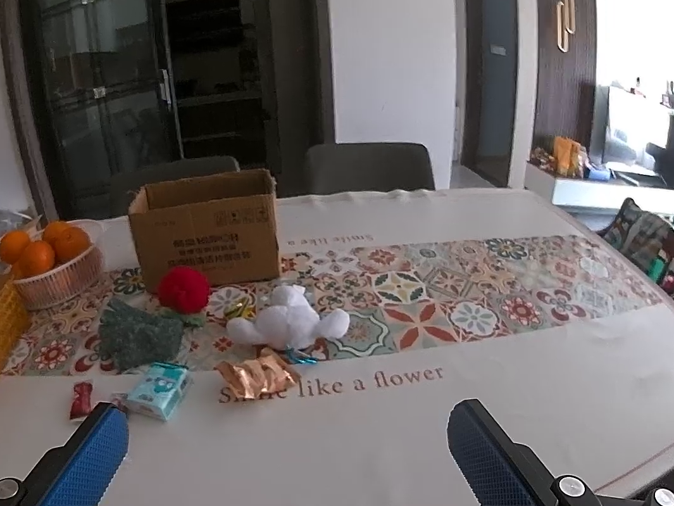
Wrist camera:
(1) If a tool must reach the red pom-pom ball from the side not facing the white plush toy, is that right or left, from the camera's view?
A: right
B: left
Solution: B
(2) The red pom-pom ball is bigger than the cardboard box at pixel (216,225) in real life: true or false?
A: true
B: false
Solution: B
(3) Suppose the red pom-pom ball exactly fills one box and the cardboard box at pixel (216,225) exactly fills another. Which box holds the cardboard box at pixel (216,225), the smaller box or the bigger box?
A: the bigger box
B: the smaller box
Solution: A
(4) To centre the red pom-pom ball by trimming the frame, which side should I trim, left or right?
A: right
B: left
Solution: A
